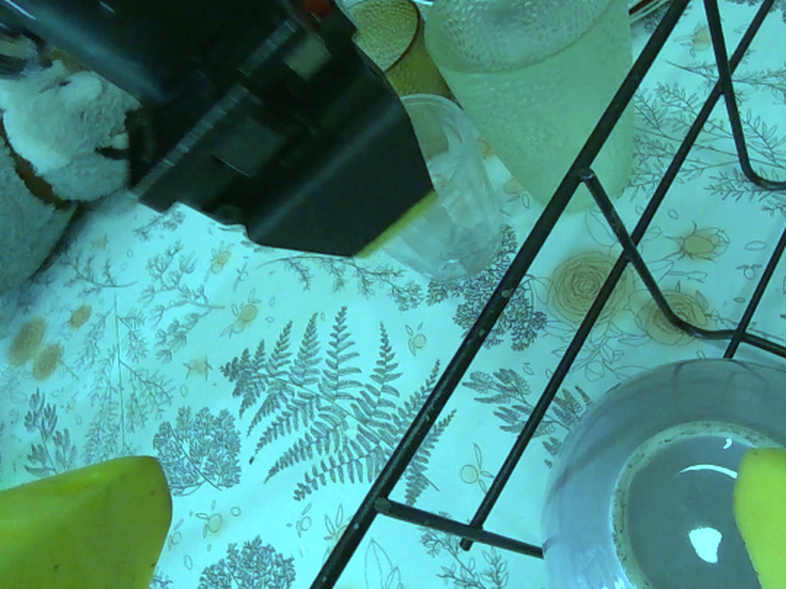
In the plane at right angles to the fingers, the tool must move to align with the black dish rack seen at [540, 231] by 2.7 centimetres to the right and 1.0 centimetres up.
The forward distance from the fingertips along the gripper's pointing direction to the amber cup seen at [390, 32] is 26.0 centimetres.
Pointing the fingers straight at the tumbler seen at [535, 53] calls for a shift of 3.3 centimetres to the right and 5.4 centimetres up.
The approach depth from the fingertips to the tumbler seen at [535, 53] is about 15.0 centimetres.
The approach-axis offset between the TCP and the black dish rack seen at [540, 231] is 8.4 centimetres.
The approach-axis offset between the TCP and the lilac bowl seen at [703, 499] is 3.3 centimetres.
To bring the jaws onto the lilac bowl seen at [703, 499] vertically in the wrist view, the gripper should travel 4.1 centimetres down.
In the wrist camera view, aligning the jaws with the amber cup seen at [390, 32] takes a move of 2.9 centimetres to the left and 5.5 centimetres up.
